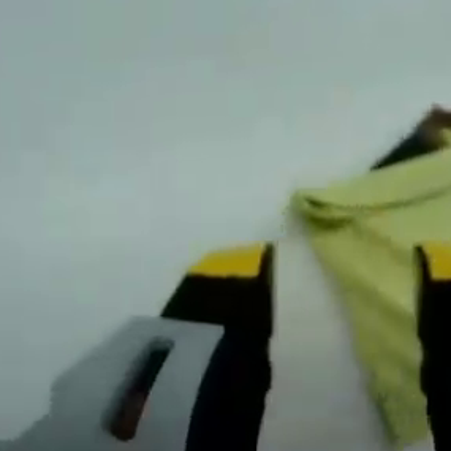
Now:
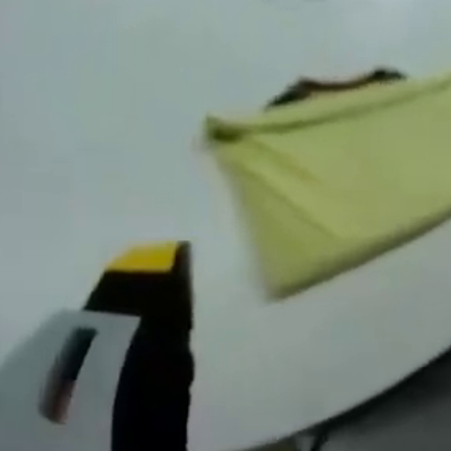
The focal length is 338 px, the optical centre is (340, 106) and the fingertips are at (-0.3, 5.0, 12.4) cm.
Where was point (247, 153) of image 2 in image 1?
[354, 248]
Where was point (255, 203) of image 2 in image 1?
[361, 317]
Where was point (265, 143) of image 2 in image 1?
[377, 230]
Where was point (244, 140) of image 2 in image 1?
[349, 227]
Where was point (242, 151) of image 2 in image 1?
[348, 243]
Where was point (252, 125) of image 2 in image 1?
[361, 207]
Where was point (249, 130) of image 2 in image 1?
[356, 215]
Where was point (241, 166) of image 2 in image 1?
[346, 269]
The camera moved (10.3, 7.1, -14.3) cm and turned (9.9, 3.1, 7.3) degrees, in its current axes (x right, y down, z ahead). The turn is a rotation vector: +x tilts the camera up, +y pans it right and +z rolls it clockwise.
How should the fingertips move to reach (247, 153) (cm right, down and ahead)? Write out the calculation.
In image 1: (354, 248)
Lens distortion: large, but it has little effect on this depth
Corrected for the turn = (354, 248) rotated by (-9.9, -3.1, -7.3) degrees = (360, 320)
Shift in y = 320 - 153 = 167 px
Pixels from centre = 320 - 106 = 214 px
Depth = (focal length * move down - pixels from centre * move ahead) / shift = (338 * 7.1 - 214 * (-14.3)) / 167 = (2399.8 - (-3060.2)) / 167 = 5460 / 167 = 32.7 cm
Right of the camera ~ -9.3 cm
Down from the camera ~ 4.7 cm
From the fingertips = (right, down, depth) - fingertips = (-9.3, 4.7, 32.7) - (-0.3, 5.0, 12.4) = (-9.0, -0.3, 20.3) cm
Would the fingertips close on that exact spot? no
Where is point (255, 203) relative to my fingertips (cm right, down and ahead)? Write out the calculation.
In image 1: (361, 317)
Lens distortion: too large to triangulate
Depth by eye ~ 28.1 cm
Right of the camera ~ -7.5 cm
Down from the camera ~ 8.5 cm
From the fingertips = (right, down, depth) - fingertips = (-7.5, 8.5, 28.1) - (-0.3, 5.0, 12.4) = (-7.2, 3.5, 15.7) cm
Would the fingertips close on that exact spot? no
